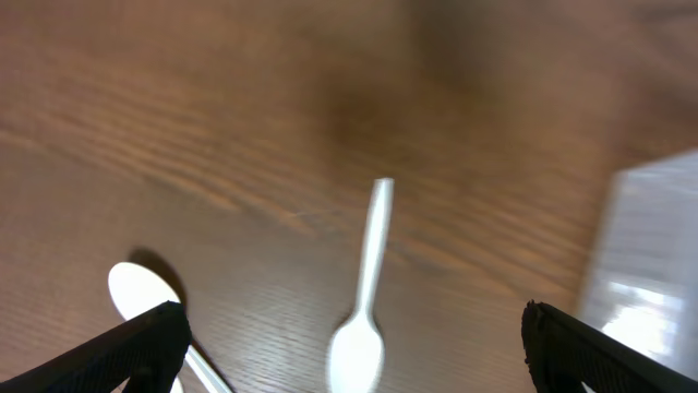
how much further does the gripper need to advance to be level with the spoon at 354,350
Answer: Something like 0.109m.
